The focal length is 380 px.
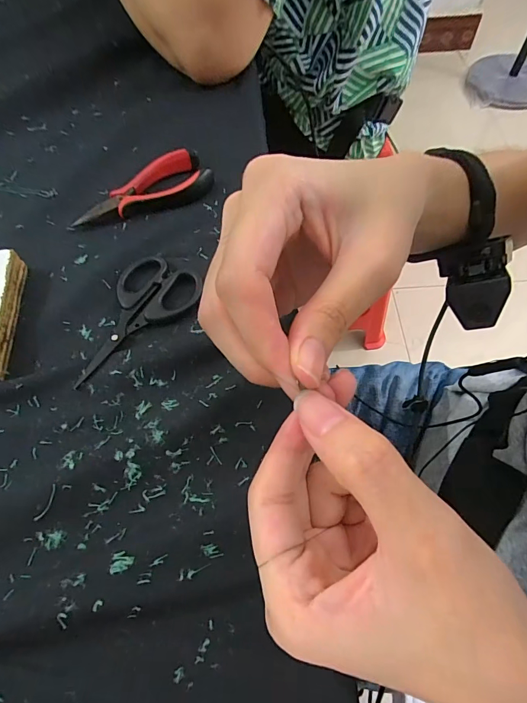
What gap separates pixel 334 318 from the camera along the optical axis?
0.133 m

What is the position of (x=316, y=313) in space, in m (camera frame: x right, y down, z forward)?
(0.018, -0.012, 0.133)

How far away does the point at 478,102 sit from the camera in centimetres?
169.6

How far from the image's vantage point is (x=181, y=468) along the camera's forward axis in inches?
8.53

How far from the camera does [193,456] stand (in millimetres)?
220

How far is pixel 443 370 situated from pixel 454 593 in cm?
39.9

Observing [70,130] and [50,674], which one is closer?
[50,674]

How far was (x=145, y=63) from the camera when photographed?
44.6 centimetres

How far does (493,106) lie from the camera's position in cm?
170.6

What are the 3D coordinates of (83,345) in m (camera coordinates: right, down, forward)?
(-0.125, -0.002, 0.264)

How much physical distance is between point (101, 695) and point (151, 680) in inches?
0.95

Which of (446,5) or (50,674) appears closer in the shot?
(50,674)

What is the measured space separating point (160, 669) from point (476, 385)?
1.125 feet

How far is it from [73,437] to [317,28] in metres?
0.567

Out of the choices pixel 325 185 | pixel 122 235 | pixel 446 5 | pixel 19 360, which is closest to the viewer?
pixel 325 185

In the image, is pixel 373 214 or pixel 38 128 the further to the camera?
pixel 38 128

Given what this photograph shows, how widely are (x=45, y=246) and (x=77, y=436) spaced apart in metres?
0.171

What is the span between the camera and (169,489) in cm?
21.0

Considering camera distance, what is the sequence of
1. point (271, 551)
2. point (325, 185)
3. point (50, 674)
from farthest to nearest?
point (50, 674) → point (325, 185) → point (271, 551)

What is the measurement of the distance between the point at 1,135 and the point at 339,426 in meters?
0.453

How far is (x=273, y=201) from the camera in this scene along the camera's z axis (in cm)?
13.2

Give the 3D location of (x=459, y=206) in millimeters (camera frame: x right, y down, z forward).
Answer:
(109, -78, 224)

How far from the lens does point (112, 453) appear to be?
0.214 m
